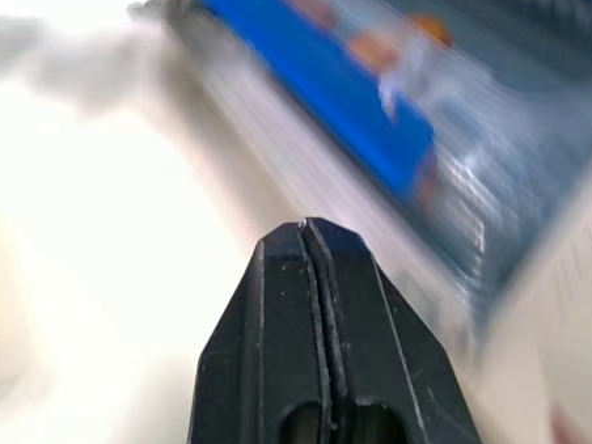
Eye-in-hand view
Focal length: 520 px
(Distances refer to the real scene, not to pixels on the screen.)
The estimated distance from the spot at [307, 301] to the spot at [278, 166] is 14.1 cm.
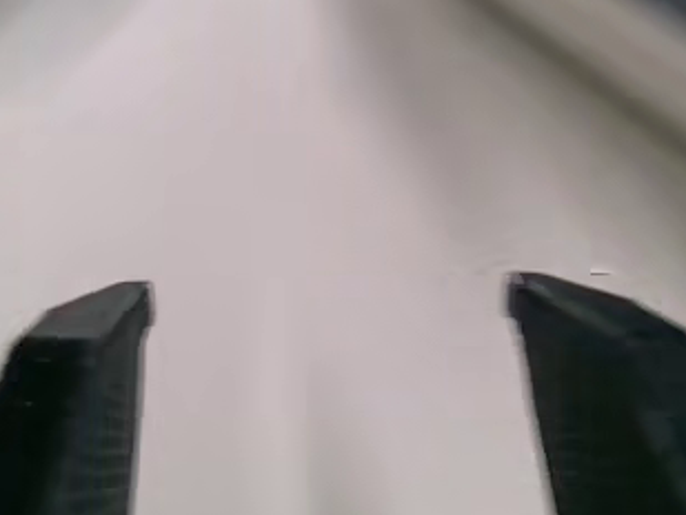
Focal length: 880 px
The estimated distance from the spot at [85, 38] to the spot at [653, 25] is 22.8 cm.
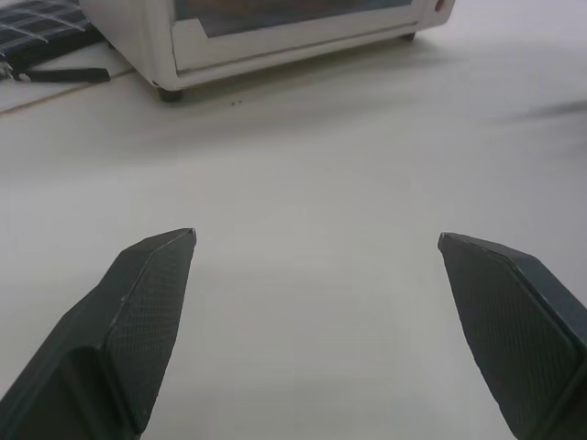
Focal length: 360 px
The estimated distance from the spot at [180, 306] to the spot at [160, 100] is 21.9 cm.
